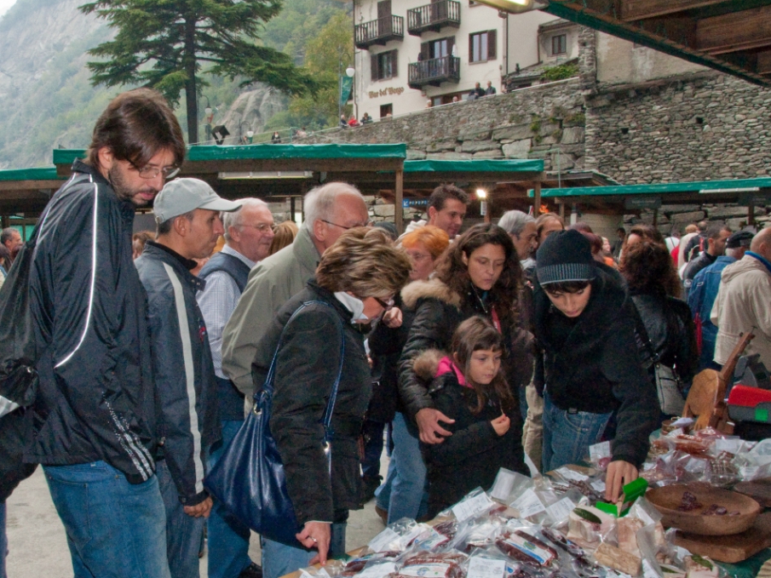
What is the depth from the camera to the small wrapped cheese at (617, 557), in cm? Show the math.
Edges: (595, 550), (641, 568)
Real size across the line of sight ≈ 13.0 cm
Size in pixels = √((641 − 595)² + (568 − 550)²) = 49 px
Focal length ≈ 650 px
Distance = focal length × real size / size in pixels = 650 × 13.0 / 49 = 172.4 cm
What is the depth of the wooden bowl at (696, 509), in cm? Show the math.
Edges: (645, 493), (757, 516)
Real size across the line of sight ≈ 35.7 cm
Size in pixels = √((757 − 645)² + (516 − 493)²) = 114 px
Distance = focal length × real size / size in pixels = 650 × 35.7 / 114 = 203.6 cm
